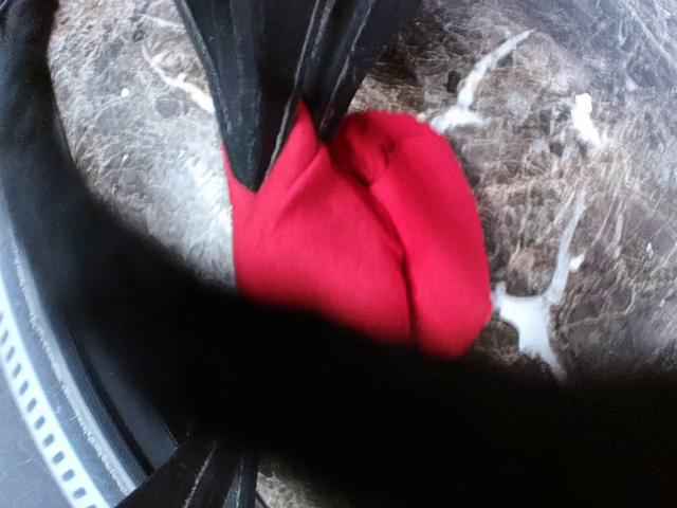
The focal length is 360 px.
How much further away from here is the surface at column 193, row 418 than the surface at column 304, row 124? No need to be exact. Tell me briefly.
Close to 38 millimetres.
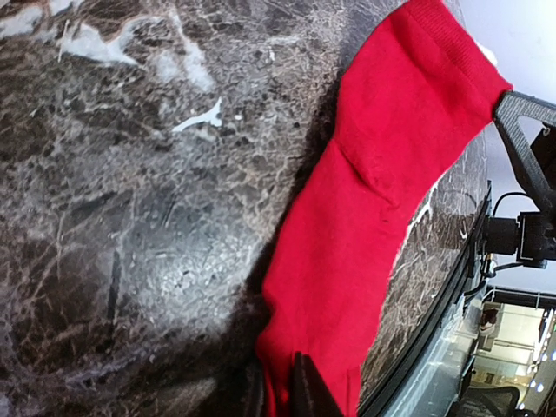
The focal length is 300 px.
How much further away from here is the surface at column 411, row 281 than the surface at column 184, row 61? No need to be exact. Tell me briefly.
Close to 121 millimetres.
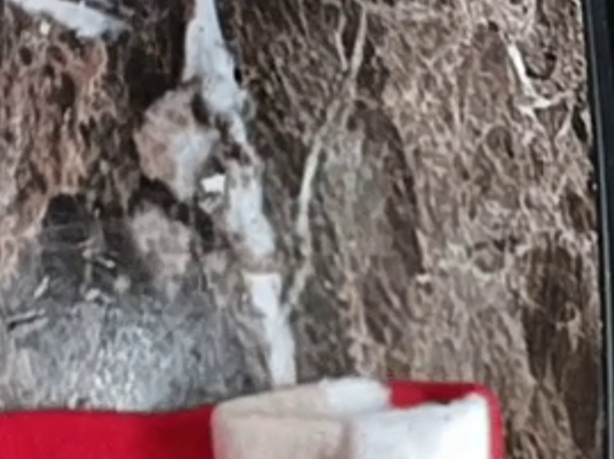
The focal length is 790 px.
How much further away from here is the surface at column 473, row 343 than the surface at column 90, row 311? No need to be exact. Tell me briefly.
Close to 38 millimetres.
